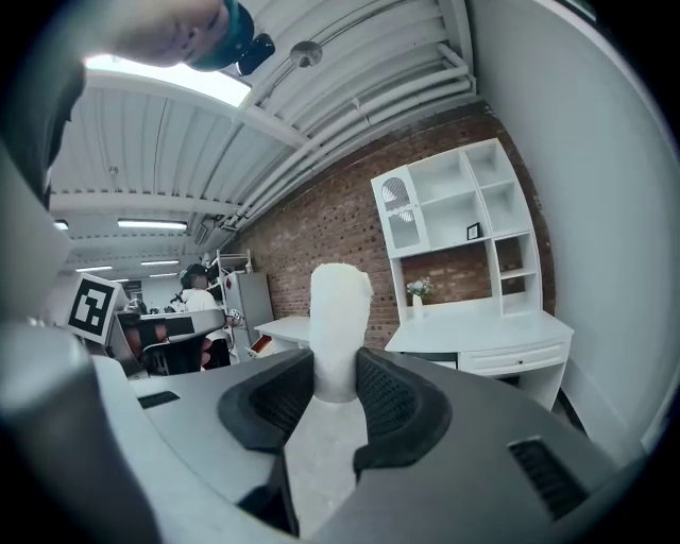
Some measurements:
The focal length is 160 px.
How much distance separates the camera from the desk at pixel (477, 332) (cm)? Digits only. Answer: 68.0
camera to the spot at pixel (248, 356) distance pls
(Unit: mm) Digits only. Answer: 2016
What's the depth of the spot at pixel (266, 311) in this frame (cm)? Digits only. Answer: 232.1
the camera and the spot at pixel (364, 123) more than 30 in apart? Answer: yes
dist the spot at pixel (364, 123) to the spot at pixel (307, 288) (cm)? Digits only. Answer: 191.3
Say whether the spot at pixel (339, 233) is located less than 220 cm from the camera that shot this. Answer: yes
